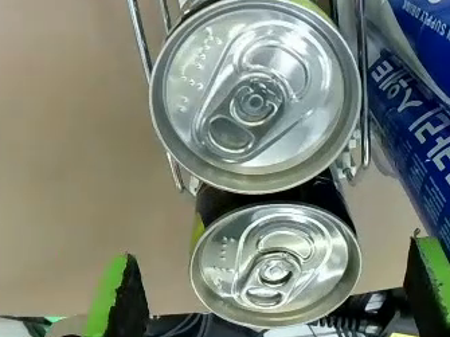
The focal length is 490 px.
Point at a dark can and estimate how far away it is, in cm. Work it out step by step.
Position in the image: (274, 259)
Edges: (191, 261), (358, 244)
Span in pixels = sqrt((358 - 191)^2 + (261 - 244)^2) = 168 px
Real span: about 4.9 cm
Distance from the camera = focal length * real span / span in pixels = 490 * 4.9 / 168 = 14.3 cm
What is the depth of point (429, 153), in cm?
15.6
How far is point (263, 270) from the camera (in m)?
0.139
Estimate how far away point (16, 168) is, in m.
0.269
